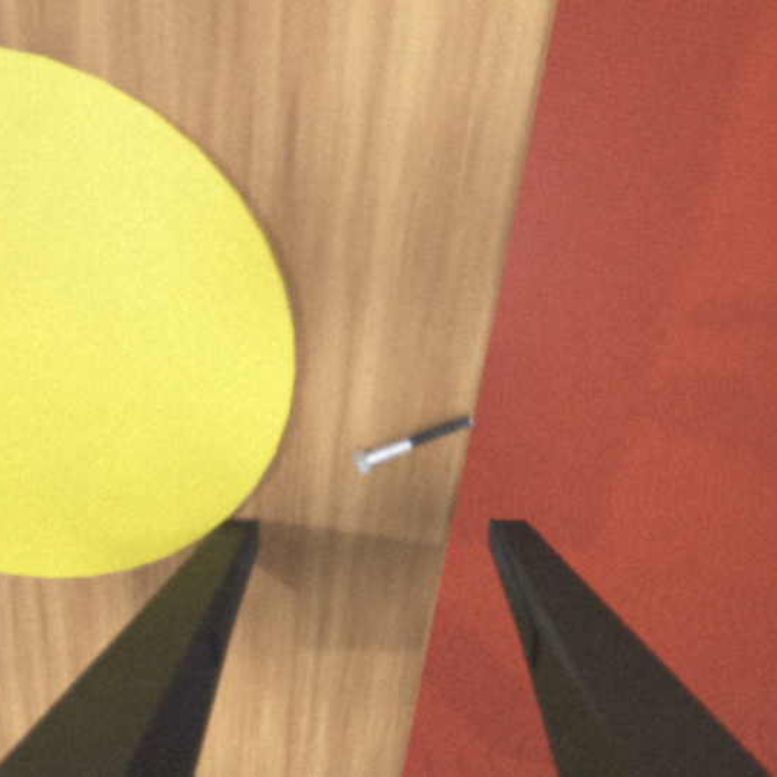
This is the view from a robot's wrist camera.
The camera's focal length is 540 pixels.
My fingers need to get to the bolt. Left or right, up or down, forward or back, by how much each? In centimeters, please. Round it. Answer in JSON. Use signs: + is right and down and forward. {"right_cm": 1, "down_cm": -2, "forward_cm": 0}
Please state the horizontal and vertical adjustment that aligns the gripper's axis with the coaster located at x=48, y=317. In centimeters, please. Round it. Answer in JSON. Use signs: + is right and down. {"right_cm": -6, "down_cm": -5}
